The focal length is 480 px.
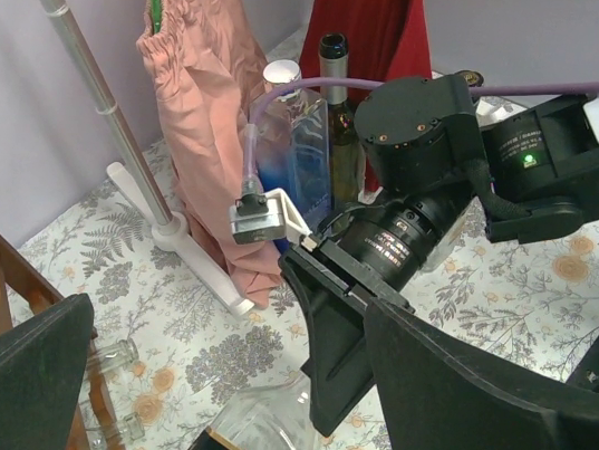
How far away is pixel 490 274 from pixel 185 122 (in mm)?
454

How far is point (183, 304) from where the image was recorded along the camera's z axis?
653 mm

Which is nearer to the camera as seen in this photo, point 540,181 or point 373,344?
point 373,344

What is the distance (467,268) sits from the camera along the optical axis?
2.168 ft

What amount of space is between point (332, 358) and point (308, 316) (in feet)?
0.106

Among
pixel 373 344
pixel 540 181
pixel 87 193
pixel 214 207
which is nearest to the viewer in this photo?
pixel 373 344

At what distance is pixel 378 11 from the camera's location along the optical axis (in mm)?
531

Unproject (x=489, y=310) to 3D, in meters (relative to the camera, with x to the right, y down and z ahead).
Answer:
(0.233, 0.108, 0.624)

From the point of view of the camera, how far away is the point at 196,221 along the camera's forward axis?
27.80 inches

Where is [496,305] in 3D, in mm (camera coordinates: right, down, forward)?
(243, 101, 628)

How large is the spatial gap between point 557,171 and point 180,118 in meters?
0.270

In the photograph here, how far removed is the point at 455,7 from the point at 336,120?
0.462 metres

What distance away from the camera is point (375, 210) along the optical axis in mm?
357

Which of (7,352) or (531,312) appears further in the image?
(531,312)

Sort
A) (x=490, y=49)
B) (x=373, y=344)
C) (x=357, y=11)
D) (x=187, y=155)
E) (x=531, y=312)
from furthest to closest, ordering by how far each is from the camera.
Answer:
(x=490, y=49), (x=531, y=312), (x=357, y=11), (x=187, y=155), (x=373, y=344)

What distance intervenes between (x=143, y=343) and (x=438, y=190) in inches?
17.73

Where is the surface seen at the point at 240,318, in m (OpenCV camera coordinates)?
(-0.081, 0.126, 0.637)

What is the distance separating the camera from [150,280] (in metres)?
0.680

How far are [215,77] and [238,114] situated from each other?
0.144 feet

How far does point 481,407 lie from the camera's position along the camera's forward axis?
8.3 cm

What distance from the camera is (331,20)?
689 millimetres

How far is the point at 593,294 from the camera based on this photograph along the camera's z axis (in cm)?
63.1

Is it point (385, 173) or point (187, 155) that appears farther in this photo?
point (187, 155)
